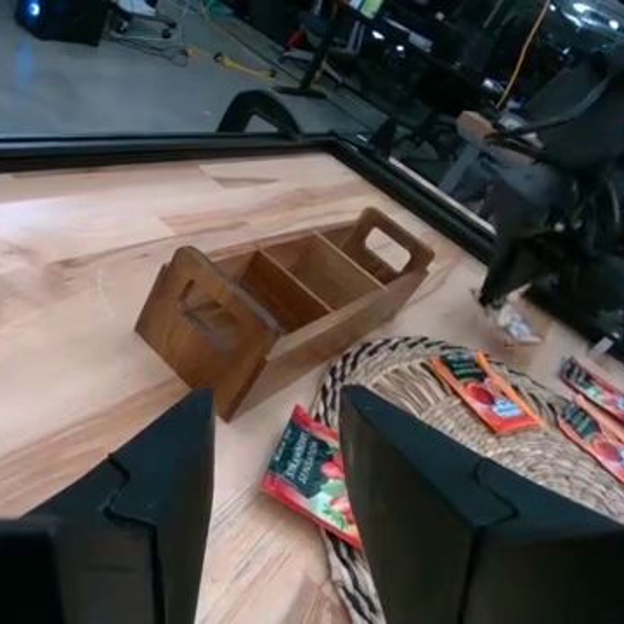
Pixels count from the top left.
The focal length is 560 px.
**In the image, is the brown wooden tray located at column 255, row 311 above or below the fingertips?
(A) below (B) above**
B

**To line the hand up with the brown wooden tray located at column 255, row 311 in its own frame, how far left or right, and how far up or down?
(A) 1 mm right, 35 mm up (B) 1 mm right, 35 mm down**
B

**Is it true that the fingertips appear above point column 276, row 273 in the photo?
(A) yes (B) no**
B

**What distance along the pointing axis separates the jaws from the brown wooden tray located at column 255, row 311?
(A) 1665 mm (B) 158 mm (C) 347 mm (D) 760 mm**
B

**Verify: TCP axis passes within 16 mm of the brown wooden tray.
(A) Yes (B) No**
B

